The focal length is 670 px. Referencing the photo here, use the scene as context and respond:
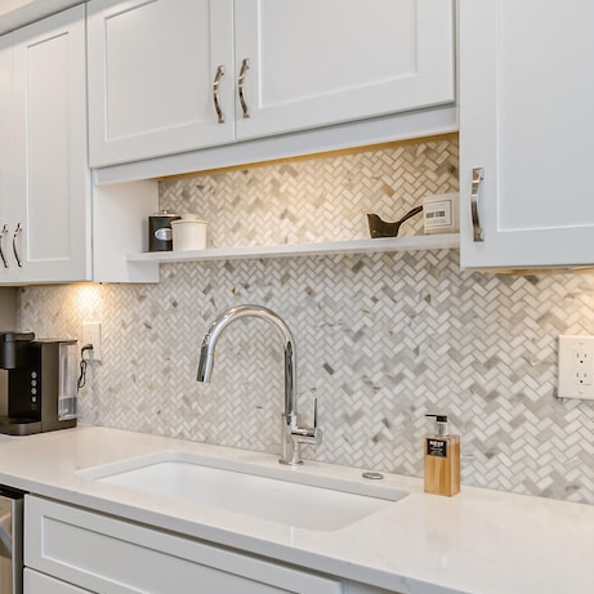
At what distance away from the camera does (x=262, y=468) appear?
1788 mm

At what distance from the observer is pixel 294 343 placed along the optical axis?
181cm

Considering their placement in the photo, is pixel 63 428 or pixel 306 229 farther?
pixel 63 428

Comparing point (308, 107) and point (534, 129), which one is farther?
point (308, 107)

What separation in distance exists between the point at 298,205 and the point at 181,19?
0.57 metres

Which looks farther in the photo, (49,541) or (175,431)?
(175,431)

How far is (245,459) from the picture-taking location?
1.86 m

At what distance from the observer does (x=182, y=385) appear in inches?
84.8

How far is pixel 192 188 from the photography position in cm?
218

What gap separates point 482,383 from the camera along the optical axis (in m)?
1.54

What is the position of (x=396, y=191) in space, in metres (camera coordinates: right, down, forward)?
(0.25, -0.27, 1.70)

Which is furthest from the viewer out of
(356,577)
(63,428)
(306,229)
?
(63,428)

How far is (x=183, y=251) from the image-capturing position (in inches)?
78.7

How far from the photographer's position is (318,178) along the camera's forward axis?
6.09ft

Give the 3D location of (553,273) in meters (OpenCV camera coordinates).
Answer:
(0.56, -0.05, 1.45)

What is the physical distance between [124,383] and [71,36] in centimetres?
111

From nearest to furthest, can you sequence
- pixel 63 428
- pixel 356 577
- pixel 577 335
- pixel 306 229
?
pixel 356 577
pixel 577 335
pixel 306 229
pixel 63 428

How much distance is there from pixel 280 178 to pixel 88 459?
95 centimetres

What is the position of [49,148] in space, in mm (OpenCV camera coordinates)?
(-774, -463, 2148)

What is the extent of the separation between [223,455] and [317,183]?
81cm

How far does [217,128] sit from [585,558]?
1248mm

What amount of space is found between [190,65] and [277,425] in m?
1.01

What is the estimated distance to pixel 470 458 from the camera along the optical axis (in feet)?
5.09
